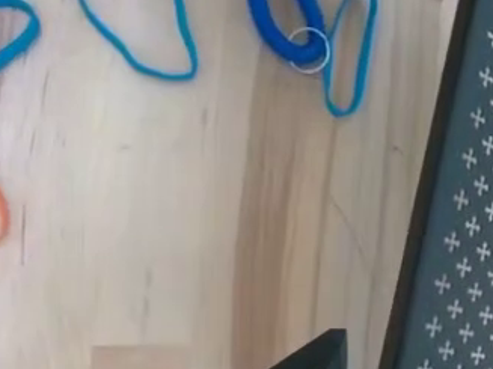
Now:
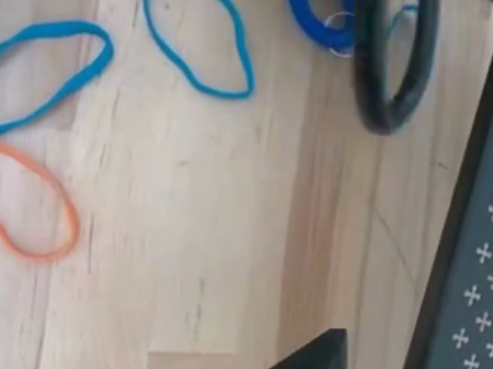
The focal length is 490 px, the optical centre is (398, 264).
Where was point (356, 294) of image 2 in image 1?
[312, 282]
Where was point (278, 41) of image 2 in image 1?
[223, 20]
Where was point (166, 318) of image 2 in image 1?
[110, 311]
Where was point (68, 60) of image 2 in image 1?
out of view
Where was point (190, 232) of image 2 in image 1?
[134, 221]
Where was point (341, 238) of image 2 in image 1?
[295, 225]
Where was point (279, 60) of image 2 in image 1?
[225, 41]
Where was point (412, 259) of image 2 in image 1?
[369, 246]
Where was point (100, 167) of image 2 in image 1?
[31, 153]
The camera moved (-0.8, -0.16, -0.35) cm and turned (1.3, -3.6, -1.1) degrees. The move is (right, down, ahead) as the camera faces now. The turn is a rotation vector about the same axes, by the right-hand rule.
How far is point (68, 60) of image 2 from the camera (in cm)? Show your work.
Same point in image 1: out of view, so can't triangulate
Estimated depth ≈ 23.0 cm
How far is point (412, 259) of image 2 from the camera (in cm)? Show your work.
Same point in image 1: (369, 246)
Lens distortion: small
Corrected for the turn = (369, 246) rotated by (-1.3, 3.6, 1.1) degrees = (400, 257)
Disparity in x = 400 - 412 = -12 px
Pixels from centre = 400 - 398 = 2 px
Depth = (focal length × move right - pixels from centre × move ahead) / disparity = (490 × (-0.8) - 2 × (-0.35)) / (-12) = (-392 - (-0.7)) / (-12) = -391.3 / (-12) = 32.6 cm
